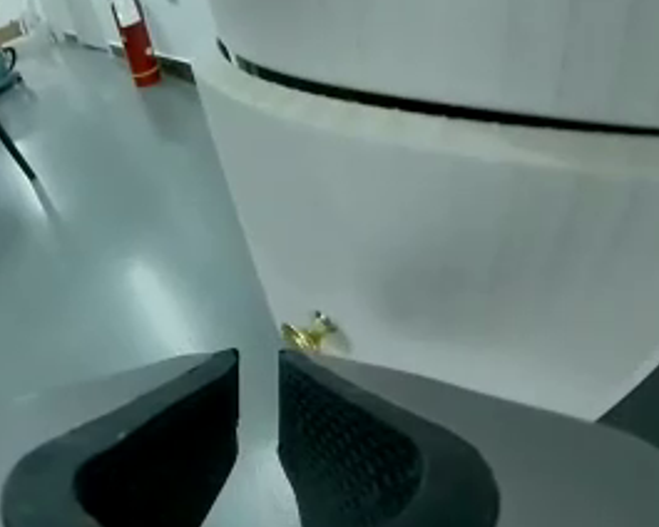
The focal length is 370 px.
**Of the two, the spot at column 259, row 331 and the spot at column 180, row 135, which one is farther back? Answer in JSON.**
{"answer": "spot at column 180, row 135"}

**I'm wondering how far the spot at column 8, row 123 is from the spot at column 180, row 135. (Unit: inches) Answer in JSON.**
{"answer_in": 46.4}

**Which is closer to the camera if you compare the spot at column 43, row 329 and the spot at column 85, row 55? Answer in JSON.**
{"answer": "spot at column 43, row 329"}

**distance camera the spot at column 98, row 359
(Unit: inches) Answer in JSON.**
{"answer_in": 22.5}

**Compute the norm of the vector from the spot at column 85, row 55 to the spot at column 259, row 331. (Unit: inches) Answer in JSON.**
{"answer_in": 105.7}

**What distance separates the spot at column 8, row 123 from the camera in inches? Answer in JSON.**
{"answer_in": 53.0}

